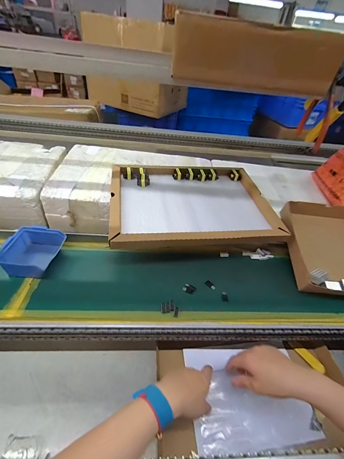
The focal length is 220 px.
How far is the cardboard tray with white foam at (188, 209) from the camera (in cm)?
54.8
